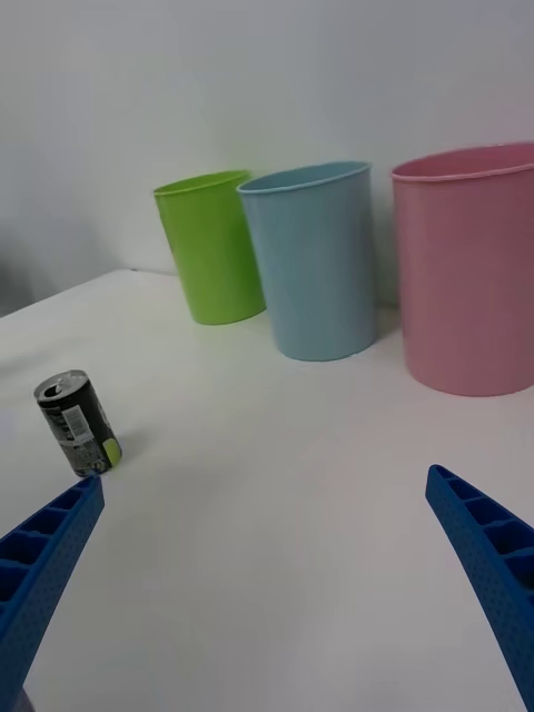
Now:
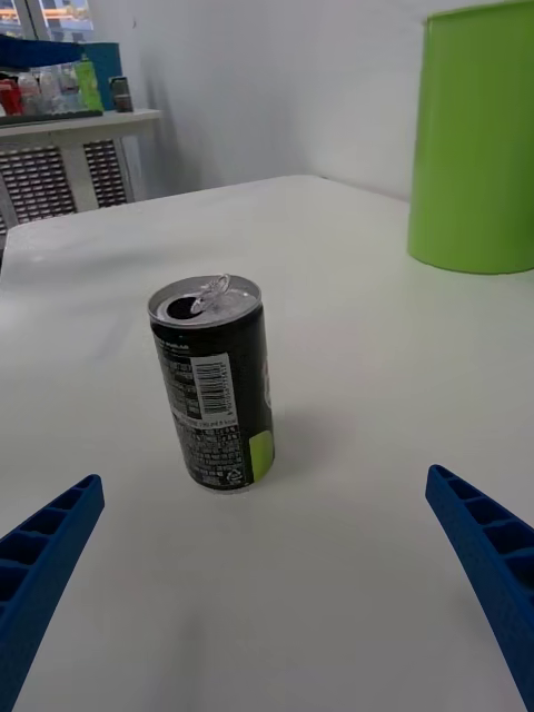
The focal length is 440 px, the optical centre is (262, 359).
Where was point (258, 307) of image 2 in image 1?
[87, 380]
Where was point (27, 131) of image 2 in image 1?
out of view
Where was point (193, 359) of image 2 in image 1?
[62, 412]
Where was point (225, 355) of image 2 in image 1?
[77, 405]
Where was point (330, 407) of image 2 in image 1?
[148, 421]
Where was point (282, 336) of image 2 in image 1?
[116, 393]
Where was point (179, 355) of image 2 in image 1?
[55, 412]
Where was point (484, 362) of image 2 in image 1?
[228, 374]
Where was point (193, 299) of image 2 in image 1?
[55, 386]
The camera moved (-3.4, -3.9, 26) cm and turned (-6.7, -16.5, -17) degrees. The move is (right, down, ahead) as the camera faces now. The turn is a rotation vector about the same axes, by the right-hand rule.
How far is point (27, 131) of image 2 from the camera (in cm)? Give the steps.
Same point in image 1: out of view, so can't triangulate
Depth by eye ~ 125.8 cm
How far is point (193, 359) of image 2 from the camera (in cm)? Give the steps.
Same point in image 1: (62, 412)
Lens distortion: small
Corrected for the turn = (62, 412) rotated by (6.7, 16.5, 17) degrees = (200, 321)
Disparity in y = 321 - 359 = -38 px
Pixels from centre = 321 - 359 = -38 px
Depth = (focal length * move down - pixels from centre * move ahead) / disparity = (440 * (-3.9) - (-38) * 26) / (-38) = (-1716 - (-988)) / (-38) = -728 / (-38) = 19.2 cm
